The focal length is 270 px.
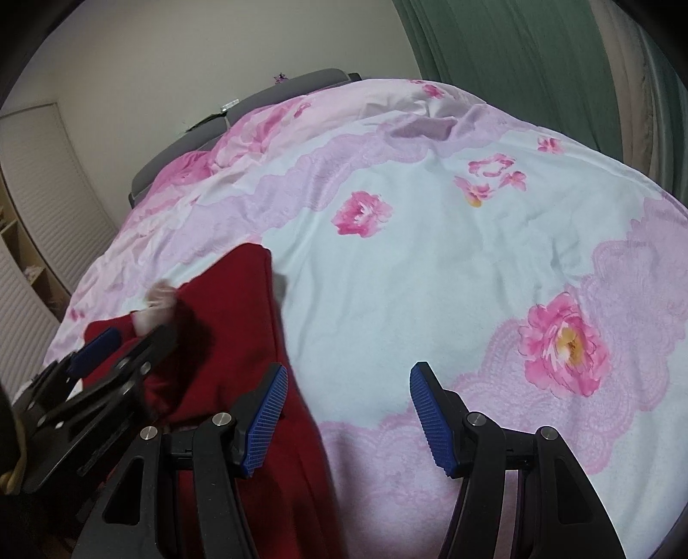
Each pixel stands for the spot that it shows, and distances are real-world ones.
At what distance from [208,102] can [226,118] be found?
0.298 m

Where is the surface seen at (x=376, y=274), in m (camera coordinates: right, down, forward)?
(0.025, -0.018, 0.227)

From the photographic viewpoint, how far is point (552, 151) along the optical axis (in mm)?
256

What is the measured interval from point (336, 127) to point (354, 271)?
0.361 metres

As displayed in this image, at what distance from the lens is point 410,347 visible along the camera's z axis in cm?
17.9

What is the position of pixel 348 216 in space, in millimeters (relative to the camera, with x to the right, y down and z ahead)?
(2, -90, 288)

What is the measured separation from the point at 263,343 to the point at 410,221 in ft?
0.585

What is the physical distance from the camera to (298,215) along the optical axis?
34.0cm

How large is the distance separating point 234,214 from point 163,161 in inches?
66.75

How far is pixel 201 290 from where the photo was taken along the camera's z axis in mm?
228

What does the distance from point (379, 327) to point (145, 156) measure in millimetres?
2363

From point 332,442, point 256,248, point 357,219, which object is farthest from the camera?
point 357,219

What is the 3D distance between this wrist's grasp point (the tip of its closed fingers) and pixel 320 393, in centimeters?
6.6

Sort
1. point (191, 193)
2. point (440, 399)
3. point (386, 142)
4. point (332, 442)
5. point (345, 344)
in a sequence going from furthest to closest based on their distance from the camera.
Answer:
point (191, 193) > point (386, 142) > point (345, 344) > point (332, 442) > point (440, 399)

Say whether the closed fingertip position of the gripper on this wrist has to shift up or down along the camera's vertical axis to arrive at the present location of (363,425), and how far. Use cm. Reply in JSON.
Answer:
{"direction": "down", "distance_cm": 4.9}

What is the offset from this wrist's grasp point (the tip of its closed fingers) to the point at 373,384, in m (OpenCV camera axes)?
(0.017, 0.023, 0.045)

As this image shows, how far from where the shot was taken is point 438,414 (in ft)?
0.257

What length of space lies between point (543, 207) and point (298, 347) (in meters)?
0.275

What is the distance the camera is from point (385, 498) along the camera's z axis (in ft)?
0.406

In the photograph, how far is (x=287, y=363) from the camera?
0.205 metres

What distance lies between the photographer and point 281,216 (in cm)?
35.1

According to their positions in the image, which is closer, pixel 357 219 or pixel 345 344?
pixel 345 344

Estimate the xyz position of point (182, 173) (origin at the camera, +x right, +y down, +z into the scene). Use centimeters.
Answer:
(-75.9, -56.3, 94.9)

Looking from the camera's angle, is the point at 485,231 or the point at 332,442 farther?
the point at 485,231

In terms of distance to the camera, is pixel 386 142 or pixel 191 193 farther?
pixel 191 193

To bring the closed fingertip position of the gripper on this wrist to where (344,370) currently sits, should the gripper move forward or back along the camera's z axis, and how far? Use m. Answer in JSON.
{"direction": "forward", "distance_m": 0.057}

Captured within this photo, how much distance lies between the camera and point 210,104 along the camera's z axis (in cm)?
140.0
